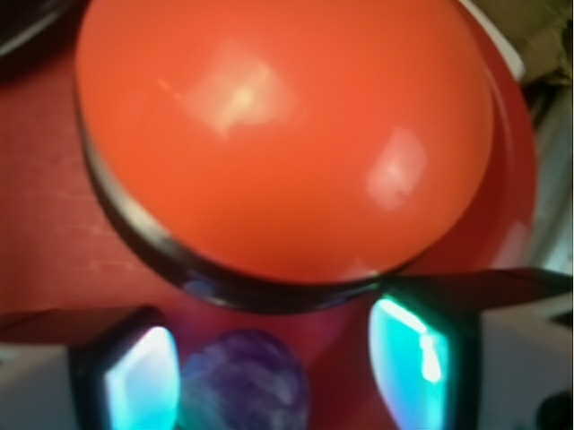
How far do you reckon the orange-looking dome button near (x=279, y=135) is from the spot at pixel (x=18, y=34)?
=> 7.8 centimeters.
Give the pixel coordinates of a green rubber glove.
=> I don't see a green rubber glove.
Let me know the depth of the small purple ball.
=> 5.4 centimeters.
